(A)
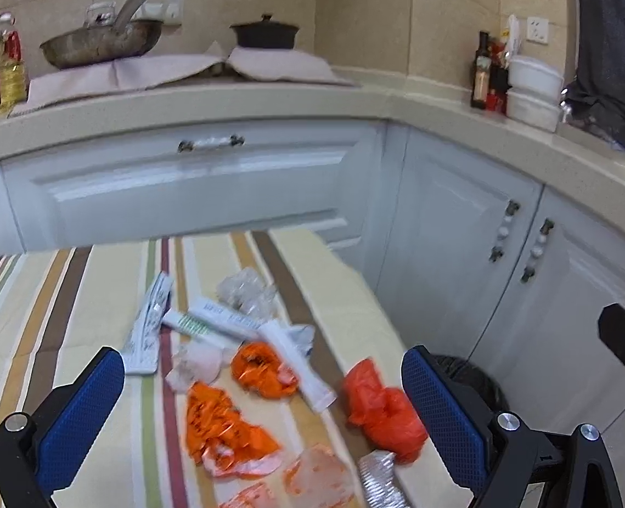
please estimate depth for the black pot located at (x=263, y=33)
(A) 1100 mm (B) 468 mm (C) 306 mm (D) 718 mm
D
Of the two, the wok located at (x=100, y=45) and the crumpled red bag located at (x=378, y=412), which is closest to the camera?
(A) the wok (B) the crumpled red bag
B
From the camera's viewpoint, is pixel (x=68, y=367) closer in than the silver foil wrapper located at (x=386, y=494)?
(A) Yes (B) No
B
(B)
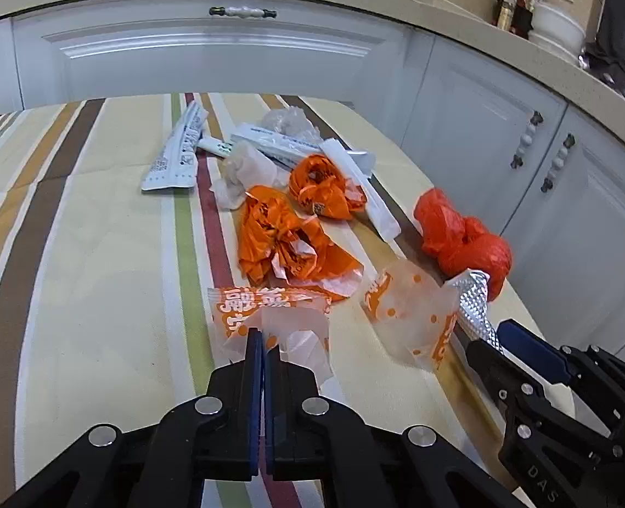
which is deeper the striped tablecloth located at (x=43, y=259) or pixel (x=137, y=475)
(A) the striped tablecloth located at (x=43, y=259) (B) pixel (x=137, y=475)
A
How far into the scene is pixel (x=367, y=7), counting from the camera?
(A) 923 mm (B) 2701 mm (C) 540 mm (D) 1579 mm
C
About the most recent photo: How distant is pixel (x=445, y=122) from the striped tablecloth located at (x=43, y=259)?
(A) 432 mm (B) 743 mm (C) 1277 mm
B
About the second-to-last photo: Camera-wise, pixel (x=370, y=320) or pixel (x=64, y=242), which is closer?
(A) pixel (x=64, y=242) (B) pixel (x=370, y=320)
B
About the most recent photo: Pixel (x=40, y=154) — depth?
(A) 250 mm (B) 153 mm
A
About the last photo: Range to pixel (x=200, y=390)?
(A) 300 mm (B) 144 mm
B
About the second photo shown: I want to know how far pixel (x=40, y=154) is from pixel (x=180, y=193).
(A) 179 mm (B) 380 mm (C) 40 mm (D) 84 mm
A
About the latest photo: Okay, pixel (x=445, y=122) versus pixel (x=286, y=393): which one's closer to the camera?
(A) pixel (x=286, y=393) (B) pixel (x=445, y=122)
A
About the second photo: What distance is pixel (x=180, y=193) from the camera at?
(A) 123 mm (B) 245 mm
B
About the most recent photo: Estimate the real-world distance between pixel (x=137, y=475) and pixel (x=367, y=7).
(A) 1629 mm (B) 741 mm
B
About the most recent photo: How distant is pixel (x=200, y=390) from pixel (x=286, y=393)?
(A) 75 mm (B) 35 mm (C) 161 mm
A
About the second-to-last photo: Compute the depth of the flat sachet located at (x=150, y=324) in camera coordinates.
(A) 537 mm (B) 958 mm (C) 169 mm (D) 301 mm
D
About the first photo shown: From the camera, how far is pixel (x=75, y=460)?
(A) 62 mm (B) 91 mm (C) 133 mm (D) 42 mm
A
